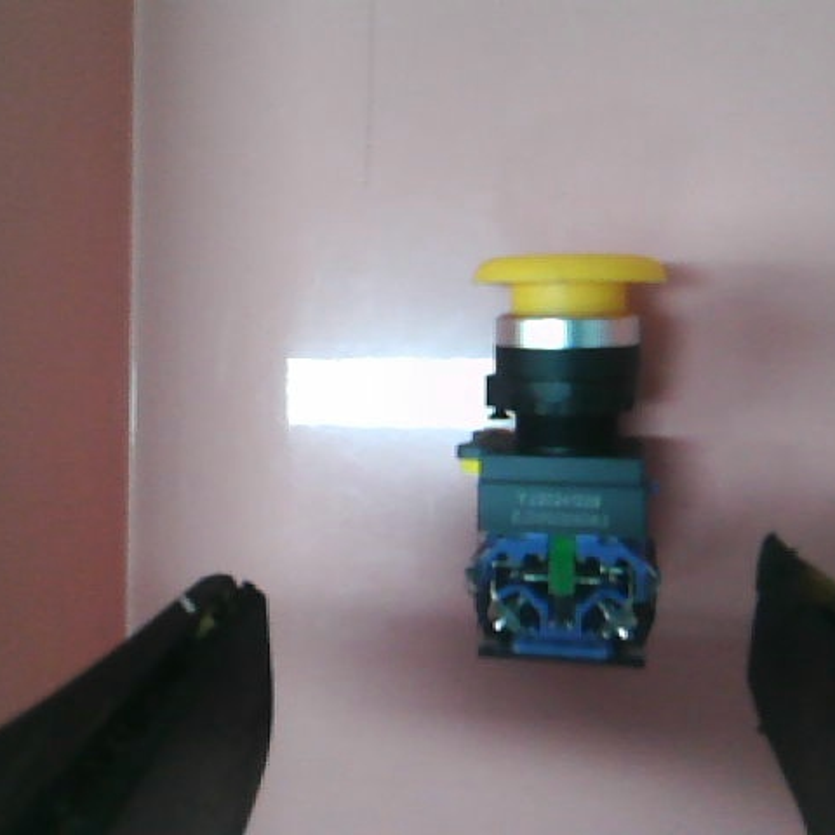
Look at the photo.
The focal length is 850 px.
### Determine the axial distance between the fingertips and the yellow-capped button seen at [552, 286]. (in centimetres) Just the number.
5.8

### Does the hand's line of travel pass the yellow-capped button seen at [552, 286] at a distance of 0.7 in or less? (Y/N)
N

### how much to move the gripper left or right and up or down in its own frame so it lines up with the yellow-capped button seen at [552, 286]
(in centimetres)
right by 0.9, then up by 3.4

